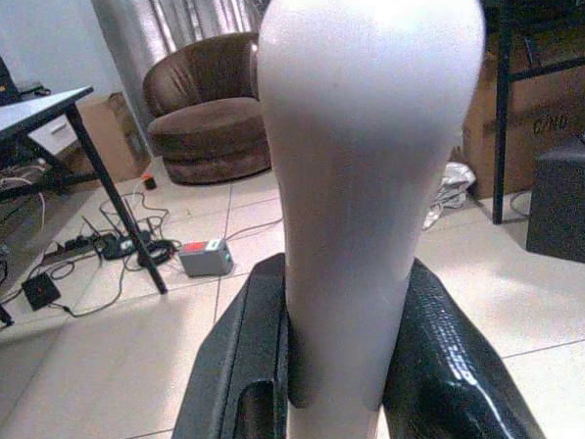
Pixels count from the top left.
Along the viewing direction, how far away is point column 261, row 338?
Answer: 63 millimetres.
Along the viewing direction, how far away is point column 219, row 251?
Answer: 1254 millimetres.
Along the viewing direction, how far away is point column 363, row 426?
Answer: 84 millimetres.
